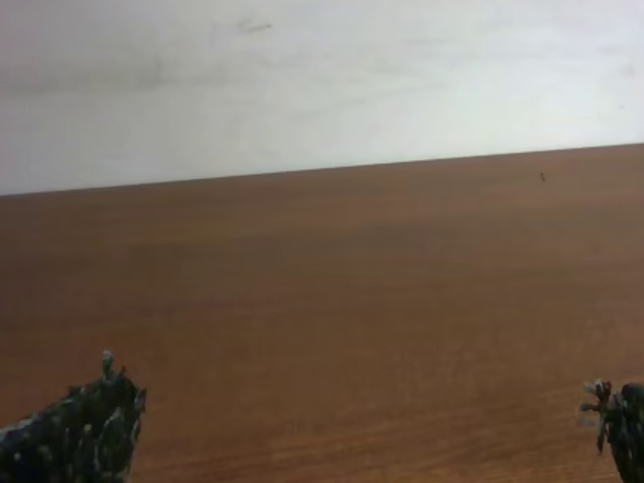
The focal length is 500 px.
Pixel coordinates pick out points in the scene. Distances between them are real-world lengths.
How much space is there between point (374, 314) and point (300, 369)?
72 mm

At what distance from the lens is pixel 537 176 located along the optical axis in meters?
0.550

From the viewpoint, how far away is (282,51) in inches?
21.99

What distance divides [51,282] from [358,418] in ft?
1.022

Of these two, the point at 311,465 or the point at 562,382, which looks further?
the point at 562,382

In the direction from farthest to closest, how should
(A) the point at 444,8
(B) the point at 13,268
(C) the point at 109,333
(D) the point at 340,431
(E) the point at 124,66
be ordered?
(E) the point at 124,66 → (A) the point at 444,8 → (B) the point at 13,268 → (C) the point at 109,333 → (D) the point at 340,431

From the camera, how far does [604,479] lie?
24.2 centimetres

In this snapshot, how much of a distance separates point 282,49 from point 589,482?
49.7 cm

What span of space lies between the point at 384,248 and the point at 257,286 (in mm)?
118

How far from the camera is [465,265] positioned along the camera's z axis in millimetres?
417

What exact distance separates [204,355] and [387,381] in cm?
13.1

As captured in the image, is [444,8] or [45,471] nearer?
[45,471]

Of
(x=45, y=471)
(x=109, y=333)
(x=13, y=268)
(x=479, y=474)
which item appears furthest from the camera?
(x=13, y=268)

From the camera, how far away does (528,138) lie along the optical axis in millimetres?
609

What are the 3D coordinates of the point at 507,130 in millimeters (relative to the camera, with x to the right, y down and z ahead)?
(235, -141, 603)

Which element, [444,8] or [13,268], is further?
[444,8]

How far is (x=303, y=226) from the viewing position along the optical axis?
0.500 metres

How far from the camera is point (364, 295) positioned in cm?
39.7

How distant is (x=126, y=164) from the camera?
627mm

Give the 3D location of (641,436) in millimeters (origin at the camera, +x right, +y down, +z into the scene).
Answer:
(58, 35, 83)

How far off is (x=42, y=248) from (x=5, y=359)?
0.163 metres

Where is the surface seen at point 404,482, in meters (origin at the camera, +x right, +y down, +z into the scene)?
(0.044, 0.126, 0.258)

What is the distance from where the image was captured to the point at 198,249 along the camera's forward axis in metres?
0.483
